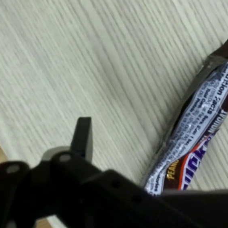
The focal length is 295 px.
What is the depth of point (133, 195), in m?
0.088
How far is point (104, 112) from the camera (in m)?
0.214
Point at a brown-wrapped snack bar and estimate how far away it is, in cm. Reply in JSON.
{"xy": [198, 121], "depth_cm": 18.2}
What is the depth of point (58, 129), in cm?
21.8
